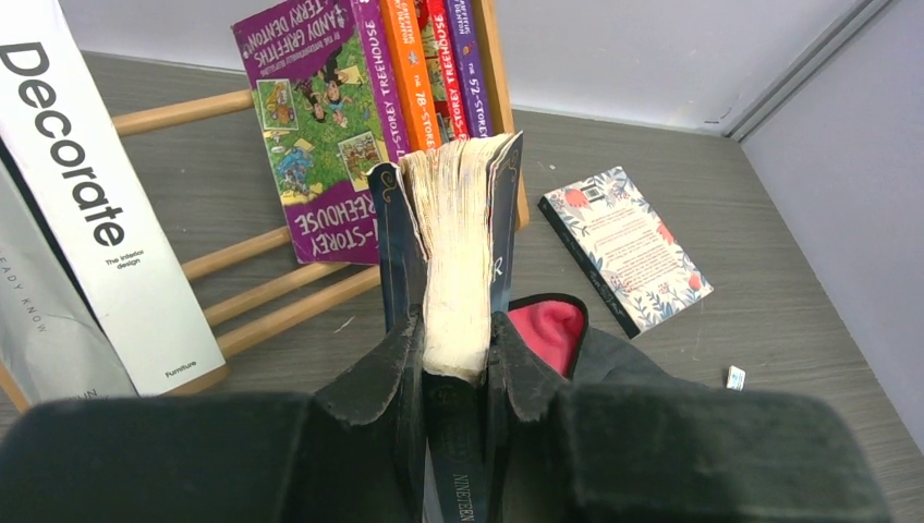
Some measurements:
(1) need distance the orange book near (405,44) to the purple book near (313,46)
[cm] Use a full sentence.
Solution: The orange book near (405,44) and the purple book near (313,46) sit about 6.5 centimeters from each other.
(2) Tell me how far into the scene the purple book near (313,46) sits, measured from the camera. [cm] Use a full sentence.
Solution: The distance between the lens and the purple book near (313,46) is 32.4 centimeters.
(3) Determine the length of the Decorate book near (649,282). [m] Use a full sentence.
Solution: Judging from the image, the Decorate book near (649,282) is about 0.194 meters long.
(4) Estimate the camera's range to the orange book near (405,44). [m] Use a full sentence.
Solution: Relative to the camera, the orange book near (405,44) sits at a depth of 0.318 meters.
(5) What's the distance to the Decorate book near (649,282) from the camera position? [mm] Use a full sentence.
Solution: From where the picture was taken, the Decorate book near (649,282) is about 541 millimeters away.
